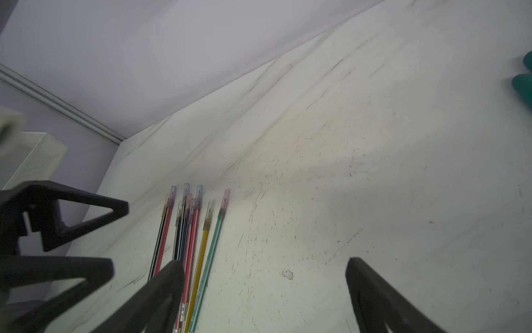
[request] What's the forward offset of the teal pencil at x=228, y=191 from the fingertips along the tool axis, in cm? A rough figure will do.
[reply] About 21 cm along the axis.
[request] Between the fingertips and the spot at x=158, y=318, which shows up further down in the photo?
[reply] In the photo, the spot at x=158, y=318 appears further down.
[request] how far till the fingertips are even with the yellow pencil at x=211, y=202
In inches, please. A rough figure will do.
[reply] Around 8 in to go.
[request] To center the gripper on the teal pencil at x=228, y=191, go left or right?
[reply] My answer: left.
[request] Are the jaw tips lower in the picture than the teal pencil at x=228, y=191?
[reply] Yes.
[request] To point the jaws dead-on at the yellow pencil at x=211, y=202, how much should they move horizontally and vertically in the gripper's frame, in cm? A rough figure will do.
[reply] Shift 9 cm left and 12 cm down.
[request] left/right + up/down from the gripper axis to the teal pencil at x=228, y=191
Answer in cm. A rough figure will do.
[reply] Move 6 cm left and 10 cm down.
